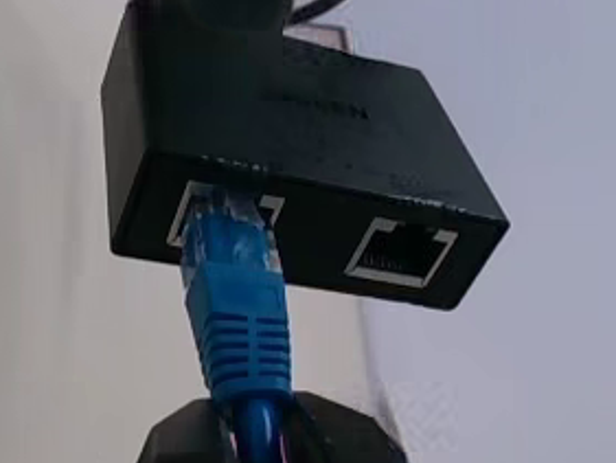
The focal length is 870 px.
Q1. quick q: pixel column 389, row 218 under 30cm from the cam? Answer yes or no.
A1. Yes.

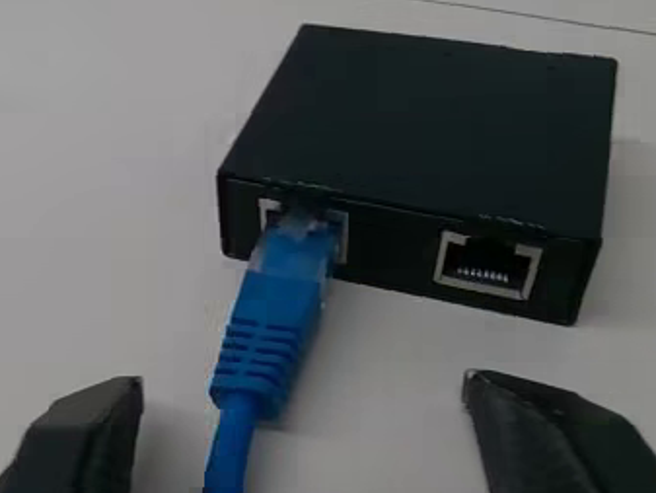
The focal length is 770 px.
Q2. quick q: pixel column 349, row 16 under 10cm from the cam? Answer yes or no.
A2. No.

